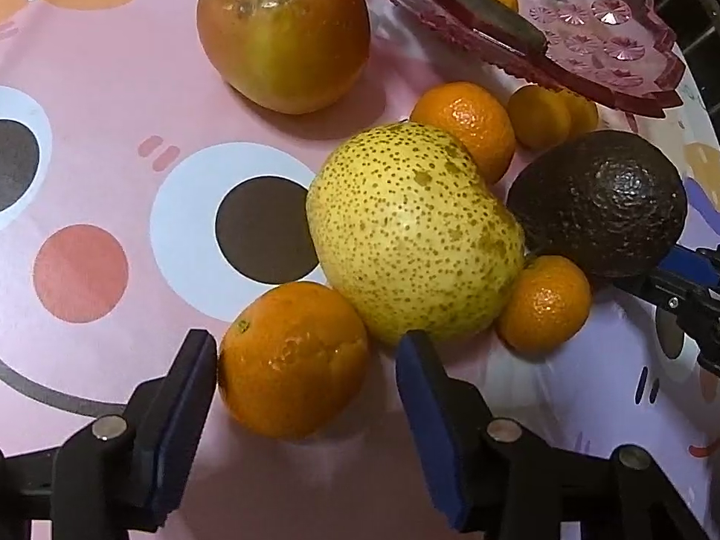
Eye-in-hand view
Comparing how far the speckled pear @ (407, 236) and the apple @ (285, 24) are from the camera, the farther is the apple.
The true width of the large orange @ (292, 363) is 5 cm.
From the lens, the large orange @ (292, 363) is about 11 cm away.
